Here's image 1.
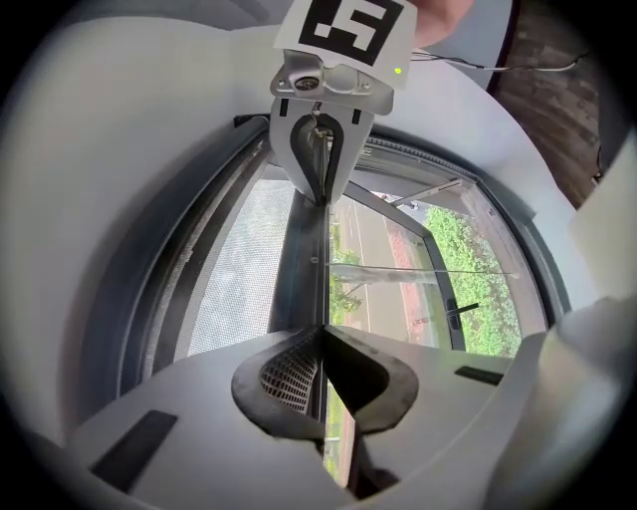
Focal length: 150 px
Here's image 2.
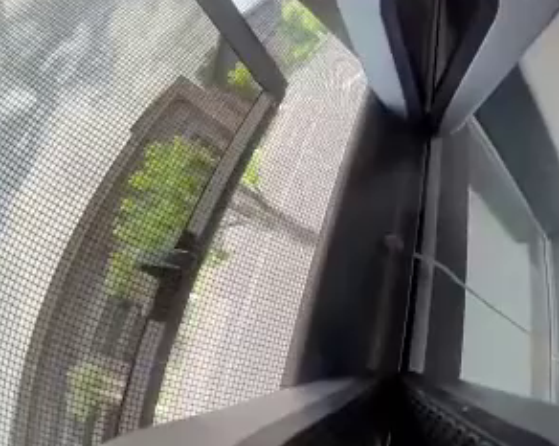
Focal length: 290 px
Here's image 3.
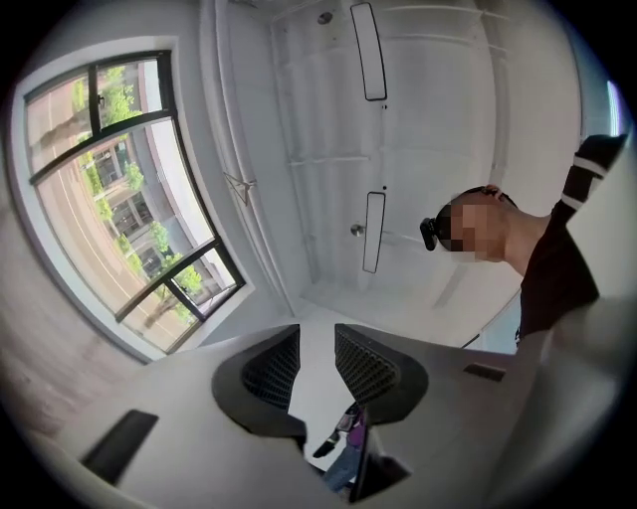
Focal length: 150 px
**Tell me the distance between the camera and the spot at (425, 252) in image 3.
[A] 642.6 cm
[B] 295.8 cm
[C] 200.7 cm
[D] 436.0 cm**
[C] 200.7 cm

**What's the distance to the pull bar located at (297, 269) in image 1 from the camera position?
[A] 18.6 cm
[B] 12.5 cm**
[B] 12.5 cm

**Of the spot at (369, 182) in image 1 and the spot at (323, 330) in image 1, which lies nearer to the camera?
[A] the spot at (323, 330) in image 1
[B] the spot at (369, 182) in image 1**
[A] the spot at (323, 330) in image 1

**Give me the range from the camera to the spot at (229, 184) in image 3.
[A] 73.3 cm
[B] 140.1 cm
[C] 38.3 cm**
[B] 140.1 cm

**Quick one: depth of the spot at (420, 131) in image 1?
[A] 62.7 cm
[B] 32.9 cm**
[B] 32.9 cm

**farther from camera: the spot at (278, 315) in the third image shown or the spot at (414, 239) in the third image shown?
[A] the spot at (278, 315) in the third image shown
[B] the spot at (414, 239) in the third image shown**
[A] the spot at (278, 315) in the third image shown

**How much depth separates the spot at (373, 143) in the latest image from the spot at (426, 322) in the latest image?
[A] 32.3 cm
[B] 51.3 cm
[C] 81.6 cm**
[C] 81.6 cm

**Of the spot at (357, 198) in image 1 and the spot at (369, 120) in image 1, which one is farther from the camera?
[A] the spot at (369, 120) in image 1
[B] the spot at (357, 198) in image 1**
[B] the spot at (357, 198) in image 1

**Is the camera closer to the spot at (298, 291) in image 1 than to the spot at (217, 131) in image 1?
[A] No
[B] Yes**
[B] Yes

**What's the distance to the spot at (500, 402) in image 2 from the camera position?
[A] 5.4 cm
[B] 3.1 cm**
[A] 5.4 cm

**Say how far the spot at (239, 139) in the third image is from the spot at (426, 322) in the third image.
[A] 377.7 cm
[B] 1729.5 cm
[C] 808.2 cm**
[A] 377.7 cm

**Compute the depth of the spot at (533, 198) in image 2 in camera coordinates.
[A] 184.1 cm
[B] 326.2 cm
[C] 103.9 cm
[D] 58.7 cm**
[D] 58.7 cm

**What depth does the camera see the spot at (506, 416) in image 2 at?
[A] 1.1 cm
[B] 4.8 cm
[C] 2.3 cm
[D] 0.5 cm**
[B] 4.8 cm

